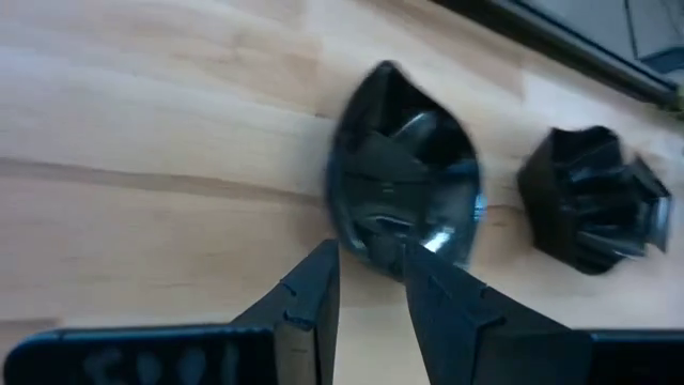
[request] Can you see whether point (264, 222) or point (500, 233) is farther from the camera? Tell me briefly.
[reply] Farther: point (500, 233)
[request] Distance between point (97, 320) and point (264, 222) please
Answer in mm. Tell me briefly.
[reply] About 65 mm.
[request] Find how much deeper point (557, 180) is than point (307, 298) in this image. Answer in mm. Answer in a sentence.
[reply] Point (557, 180) is farther by 126 mm.
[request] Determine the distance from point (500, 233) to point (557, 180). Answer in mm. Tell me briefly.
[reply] ~44 mm
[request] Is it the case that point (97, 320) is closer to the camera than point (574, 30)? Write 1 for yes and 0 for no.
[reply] 1
